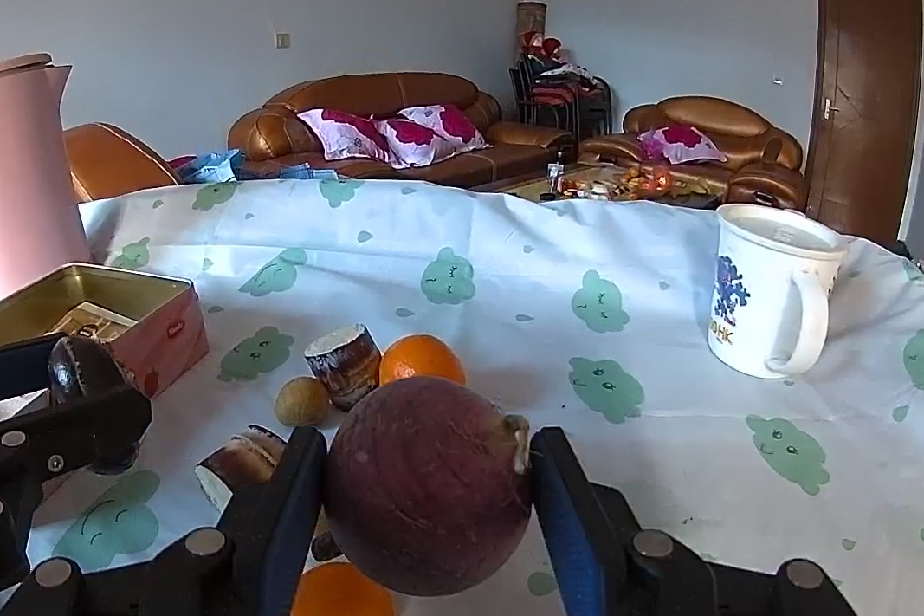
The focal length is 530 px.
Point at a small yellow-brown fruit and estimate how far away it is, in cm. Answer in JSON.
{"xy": [302, 399], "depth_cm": 26.1}
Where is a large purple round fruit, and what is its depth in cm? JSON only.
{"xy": [430, 485], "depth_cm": 9.7}
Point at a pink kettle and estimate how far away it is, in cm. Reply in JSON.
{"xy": [2, 171], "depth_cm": 34.6}
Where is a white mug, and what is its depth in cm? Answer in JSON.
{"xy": [770, 305], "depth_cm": 27.9}
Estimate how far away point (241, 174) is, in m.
1.49
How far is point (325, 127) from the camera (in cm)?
249.1
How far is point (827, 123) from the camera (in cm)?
292.7
